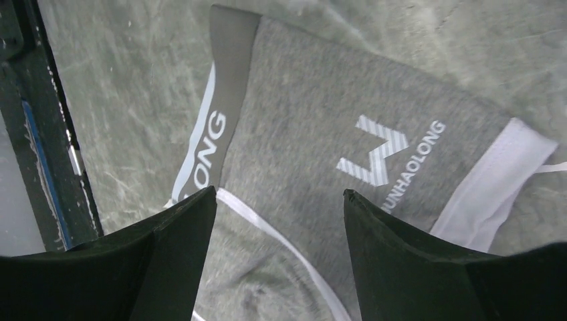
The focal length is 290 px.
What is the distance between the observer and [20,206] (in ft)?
1.197

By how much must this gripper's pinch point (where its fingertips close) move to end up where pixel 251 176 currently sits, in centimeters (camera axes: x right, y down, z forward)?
(-2.0, -0.6, 5.3)

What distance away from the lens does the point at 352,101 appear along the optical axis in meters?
0.162

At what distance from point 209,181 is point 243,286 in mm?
86

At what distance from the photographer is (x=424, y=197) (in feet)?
0.506

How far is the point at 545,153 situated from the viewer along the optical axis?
12.8 cm

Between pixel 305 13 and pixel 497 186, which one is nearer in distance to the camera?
pixel 497 186

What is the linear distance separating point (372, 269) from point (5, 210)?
0.507 m

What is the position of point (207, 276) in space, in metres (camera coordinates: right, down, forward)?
(-0.067, 0.097, 0.239)

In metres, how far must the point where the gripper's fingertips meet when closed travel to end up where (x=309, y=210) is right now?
0.044

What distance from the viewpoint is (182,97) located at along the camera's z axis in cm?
21.7

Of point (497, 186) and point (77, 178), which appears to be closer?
point (497, 186)

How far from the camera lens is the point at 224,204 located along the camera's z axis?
219 millimetres

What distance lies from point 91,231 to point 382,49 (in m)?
0.332

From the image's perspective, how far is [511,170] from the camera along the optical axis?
0.134 meters

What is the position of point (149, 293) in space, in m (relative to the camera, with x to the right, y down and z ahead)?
(-0.039, 0.038, 0.081)

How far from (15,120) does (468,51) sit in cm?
44.1

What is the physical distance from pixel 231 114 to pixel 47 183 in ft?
0.887

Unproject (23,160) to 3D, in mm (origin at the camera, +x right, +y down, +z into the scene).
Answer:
(-311, 1, 337)

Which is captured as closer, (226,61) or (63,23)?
(226,61)

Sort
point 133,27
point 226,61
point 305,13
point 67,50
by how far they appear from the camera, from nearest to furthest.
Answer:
point 305,13, point 226,61, point 133,27, point 67,50

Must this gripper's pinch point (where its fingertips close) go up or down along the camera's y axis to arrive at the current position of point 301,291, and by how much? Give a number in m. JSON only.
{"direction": "down", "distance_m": 0.073}

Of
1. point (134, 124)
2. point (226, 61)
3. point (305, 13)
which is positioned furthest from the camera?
point (134, 124)

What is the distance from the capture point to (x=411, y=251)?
0.070 meters

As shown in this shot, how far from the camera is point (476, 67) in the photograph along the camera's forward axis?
0.133m

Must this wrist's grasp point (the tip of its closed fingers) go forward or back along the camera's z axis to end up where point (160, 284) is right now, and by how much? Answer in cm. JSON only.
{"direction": "back", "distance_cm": 6.2}

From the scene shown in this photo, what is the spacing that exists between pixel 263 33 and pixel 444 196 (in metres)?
0.140
